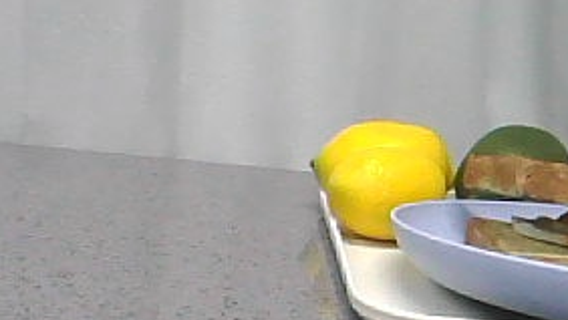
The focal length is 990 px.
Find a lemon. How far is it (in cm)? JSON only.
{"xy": [387, 176], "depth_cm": 57.7}
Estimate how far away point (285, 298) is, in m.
0.496
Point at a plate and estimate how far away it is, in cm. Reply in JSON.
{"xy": [562, 294], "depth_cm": 41.1}
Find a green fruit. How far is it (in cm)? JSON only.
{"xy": [514, 139], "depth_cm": 63.3}
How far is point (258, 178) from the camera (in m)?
0.750
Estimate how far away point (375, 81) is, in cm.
76.5
